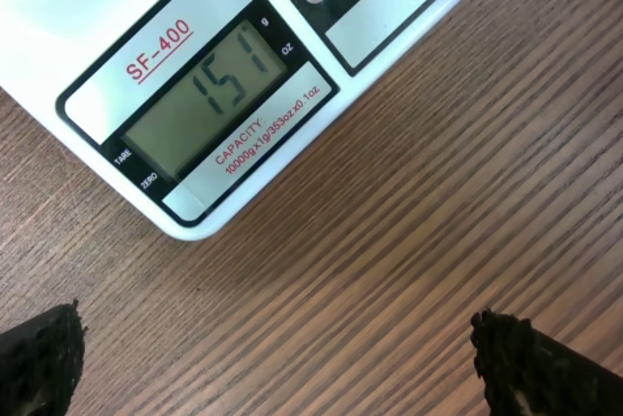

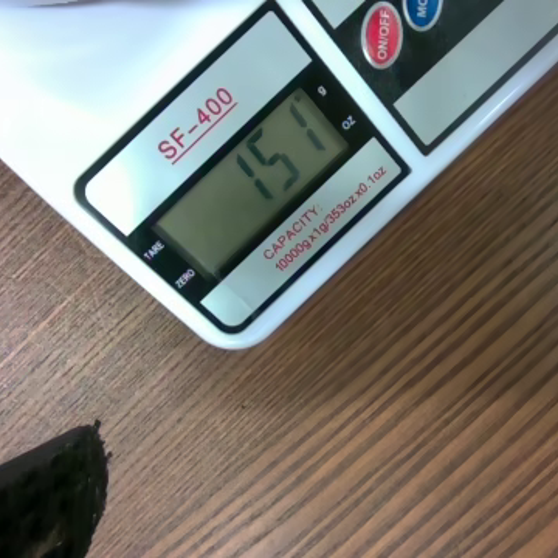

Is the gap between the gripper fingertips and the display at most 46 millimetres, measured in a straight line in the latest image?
no
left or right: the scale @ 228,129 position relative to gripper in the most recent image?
left
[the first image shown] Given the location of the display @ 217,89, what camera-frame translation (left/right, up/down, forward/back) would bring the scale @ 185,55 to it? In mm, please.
right by 9 / down by 9 / forward by 5
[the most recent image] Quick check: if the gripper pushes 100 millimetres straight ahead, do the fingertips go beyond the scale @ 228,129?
yes
